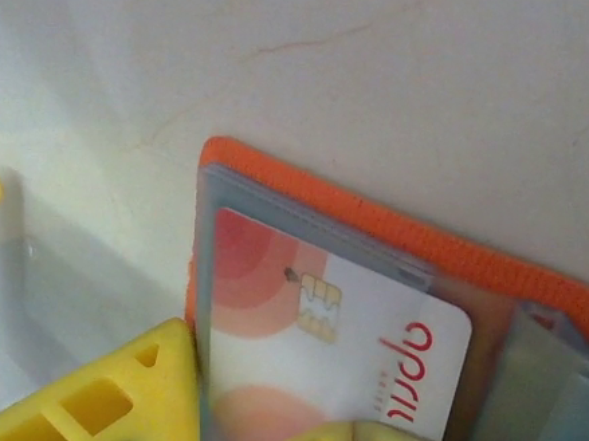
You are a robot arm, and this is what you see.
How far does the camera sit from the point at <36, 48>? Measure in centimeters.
15.0
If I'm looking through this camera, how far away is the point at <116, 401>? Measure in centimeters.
10.3
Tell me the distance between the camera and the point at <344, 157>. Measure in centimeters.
9.1
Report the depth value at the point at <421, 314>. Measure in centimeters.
8.0
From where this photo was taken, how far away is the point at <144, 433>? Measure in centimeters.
9.4
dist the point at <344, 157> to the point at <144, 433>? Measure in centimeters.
6.1
